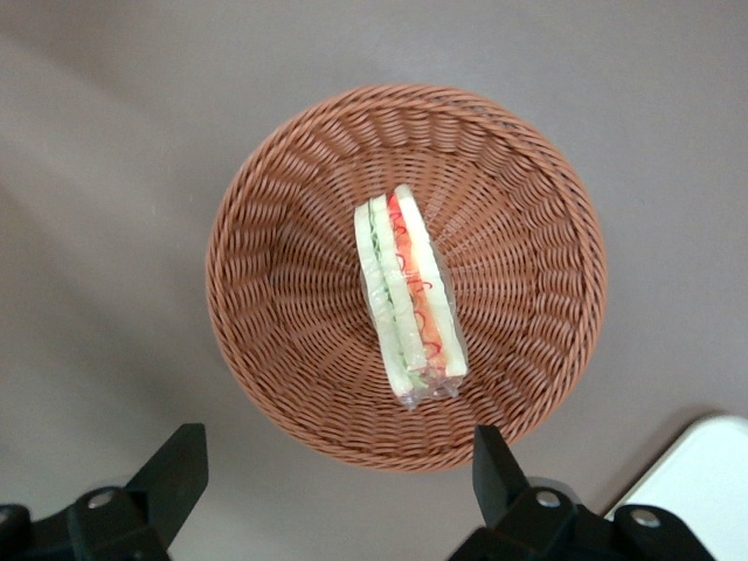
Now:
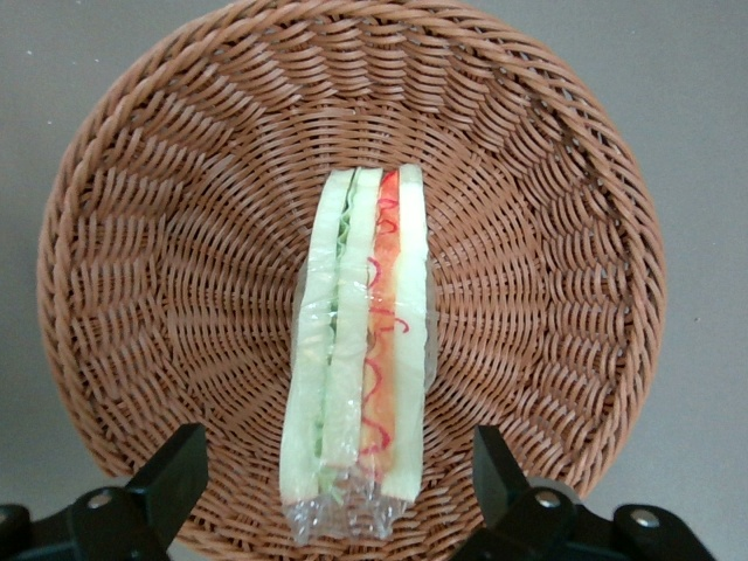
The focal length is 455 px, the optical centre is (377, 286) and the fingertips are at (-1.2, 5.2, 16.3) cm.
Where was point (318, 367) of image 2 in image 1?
[389, 324]
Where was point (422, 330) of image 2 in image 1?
[440, 283]
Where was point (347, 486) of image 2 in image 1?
[427, 377]
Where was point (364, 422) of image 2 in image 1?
[424, 343]
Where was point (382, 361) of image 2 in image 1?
[423, 308]
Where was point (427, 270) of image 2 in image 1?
[432, 248]
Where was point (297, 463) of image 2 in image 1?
[397, 374]
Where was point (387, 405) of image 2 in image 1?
[433, 330]
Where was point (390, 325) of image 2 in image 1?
[421, 287]
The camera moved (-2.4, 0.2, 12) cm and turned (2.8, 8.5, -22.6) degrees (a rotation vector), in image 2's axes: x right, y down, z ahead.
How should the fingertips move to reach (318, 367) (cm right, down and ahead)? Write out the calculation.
In image 1: (389, 324)
Lens distortion: small
Without the rotation = (389, 324) rotated by (-2.8, -8.5, 22.6) degrees = (303, 335)
Disparity in y = 335 - 367 = -32 px
Pixels from centre = 335 - 286 = 49 px
Depth = (focal length × move down - pixels from centre × move ahead) / disparity = (455 × 0.2 - 49 × 12) / (-32) = (91 - 588) / (-32) = -497 / (-32) = 15.5 cm
Right of the camera = (x - centre x) × depth / focal length = (318 - 377) × 15.5 / 455 = -2.0 cm
Down from the camera = (y - centre y) × depth / focal length = (367 - 286) × 15.5 / 455 = 2.8 cm
From the fingertips = (right, down, depth) - fingertips = (-2.0, 2.8, 15.5) - (-1.2, 5.2, 16.3) = (-0.8, -2.4, -0.8) cm
Between the fingers? no
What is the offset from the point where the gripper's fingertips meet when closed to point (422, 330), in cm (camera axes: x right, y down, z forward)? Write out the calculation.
In image 1: (440, 283)
Lens distortion: small
Without the rotation = (440, 283) rotated by (-2.8, -8.5, 22.6) degrees = (366, 316)
Disparity in x = 366 - 422 = -56 px
Pixels from centre = 366 - 377 = -11 px
Depth = (focal length × move right - pixels from centre × move ahead) / disparity = (455 × (-2.4) - (-11) × 12) / (-56) = (-1092 - (-132)) / (-56) = -960 / (-56) = 17.1 cm
Right of the camera = (x - centre x) × depth / focal length = (422 - 377) × 17.1 / 455 = 1.7 cm
Down from the camera = (y - centre y) × depth / focal length = (330 - 286) × 17.1 / 455 = 1.7 cm
From the fingertips = (right, down, depth) - fingertips = (1.7, 1.7, 17.1) - (-1.2, 5.2, 16.3) = (2.9, -3.5, 0.8) cm
Between the fingers? no
